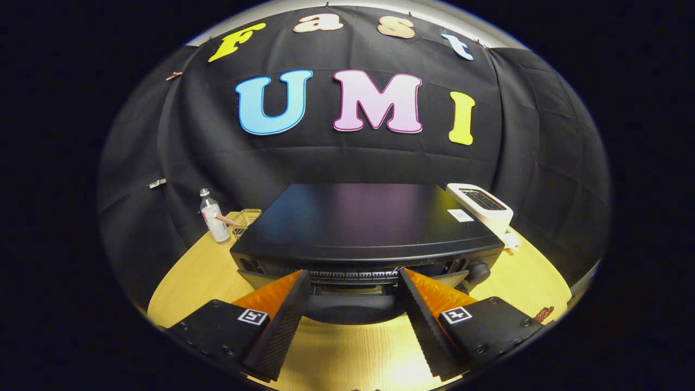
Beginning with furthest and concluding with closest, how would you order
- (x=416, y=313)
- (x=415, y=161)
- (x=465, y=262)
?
(x=415, y=161) → (x=465, y=262) → (x=416, y=313)

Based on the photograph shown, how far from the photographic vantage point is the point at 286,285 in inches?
4.41

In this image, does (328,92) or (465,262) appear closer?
(465,262)

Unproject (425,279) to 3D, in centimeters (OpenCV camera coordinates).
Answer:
(5.6, 6.8, 11.7)

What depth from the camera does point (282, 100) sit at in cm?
52.6

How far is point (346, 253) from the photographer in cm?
15.5

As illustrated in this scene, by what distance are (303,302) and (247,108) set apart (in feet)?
2.45

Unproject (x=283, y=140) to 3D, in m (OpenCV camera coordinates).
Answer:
(-0.259, -0.266, 0.595)

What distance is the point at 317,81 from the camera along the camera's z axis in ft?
1.68

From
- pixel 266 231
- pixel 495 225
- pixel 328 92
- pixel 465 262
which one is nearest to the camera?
pixel 465 262

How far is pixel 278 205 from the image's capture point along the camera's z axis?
9.91 inches

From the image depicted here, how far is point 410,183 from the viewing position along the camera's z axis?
2.358ft

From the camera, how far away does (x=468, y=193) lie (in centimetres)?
39.8

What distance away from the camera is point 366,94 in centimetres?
55.4

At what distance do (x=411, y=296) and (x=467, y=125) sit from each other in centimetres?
88.9

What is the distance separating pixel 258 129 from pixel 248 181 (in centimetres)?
24.2

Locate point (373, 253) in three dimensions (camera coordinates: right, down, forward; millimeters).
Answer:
(19, 53, 154)

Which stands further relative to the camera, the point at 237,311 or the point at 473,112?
the point at 473,112

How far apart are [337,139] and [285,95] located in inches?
11.62

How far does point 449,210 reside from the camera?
23.3 cm

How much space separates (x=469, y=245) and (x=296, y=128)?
65.4 centimetres

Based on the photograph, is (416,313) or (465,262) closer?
(416,313)

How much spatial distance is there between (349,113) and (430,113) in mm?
343
